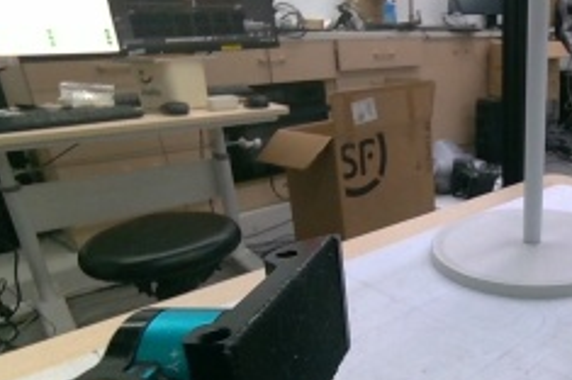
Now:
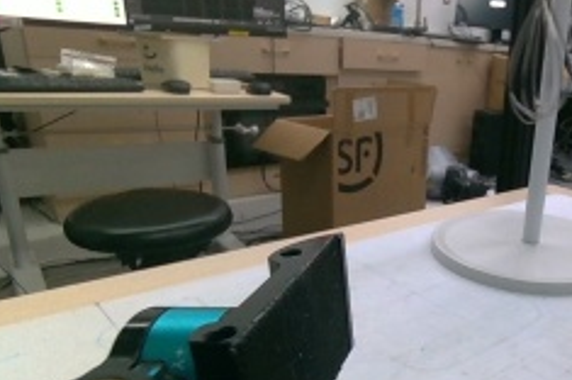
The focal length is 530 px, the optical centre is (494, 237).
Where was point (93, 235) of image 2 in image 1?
[107, 265]
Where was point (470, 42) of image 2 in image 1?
[466, 30]
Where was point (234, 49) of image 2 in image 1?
[230, 64]
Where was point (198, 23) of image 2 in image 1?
[190, 41]
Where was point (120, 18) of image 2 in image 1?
[113, 45]
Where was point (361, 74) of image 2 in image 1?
[359, 74]
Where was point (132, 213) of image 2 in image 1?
[143, 240]
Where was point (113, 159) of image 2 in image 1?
[122, 186]
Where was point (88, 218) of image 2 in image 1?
[101, 248]
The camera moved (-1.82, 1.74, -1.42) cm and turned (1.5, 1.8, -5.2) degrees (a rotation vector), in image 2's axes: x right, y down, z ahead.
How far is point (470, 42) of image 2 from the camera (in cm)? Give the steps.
Match in image 1: (466, 30)
Lens distortion: small
Corrected for the turn = (466, 30) rotated by (-1.5, -1.8, 5.2) degrees = (468, 43)
Disparity in x = 468 - 470 = -2 px, too small to triangulate
Estimated depth ≈ 350.7 cm
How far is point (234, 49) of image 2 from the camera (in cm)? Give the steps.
Match in image 1: (230, 64)
Lens distortion: small
Corrected for the turn = (230, 64) rotated by (-1.5, -1.8, 5.2) degrees = (228, 53)
Disparity in x = 228 - 234 = -6 px, too small to triangulate
Estimated depth ≈ 242.3 cm
